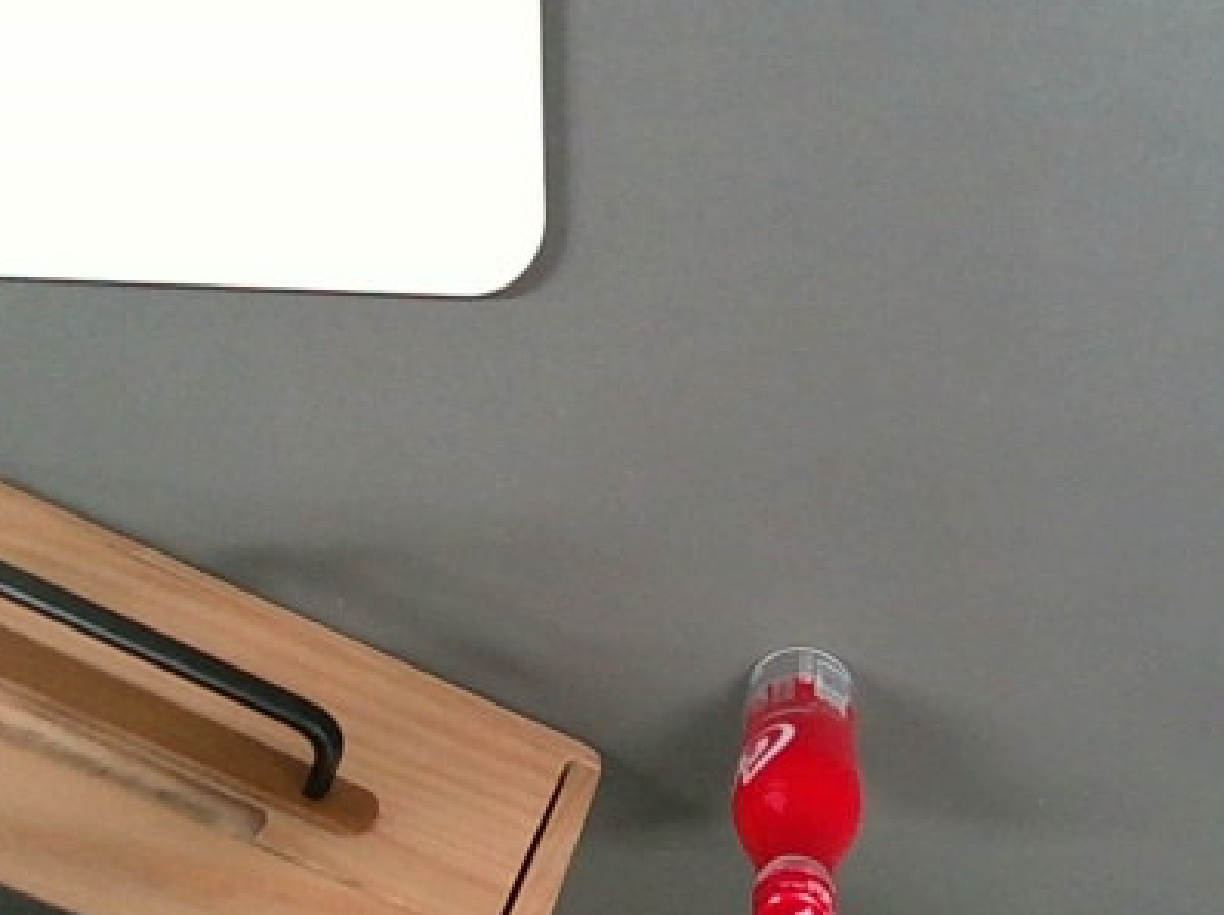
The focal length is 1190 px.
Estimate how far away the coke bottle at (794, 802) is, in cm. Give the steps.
Actual size: about 5.3 cm
Endpoints: (732, 802), (864, 802)
Size in the image = 864 - 732 = 132 px
Distance = focal length * actual size / size in the image = 1190 * 5.3 / 132 = 47.8 cm
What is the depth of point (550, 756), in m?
0.558
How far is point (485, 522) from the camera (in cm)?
54.8
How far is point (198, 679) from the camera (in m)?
0.428
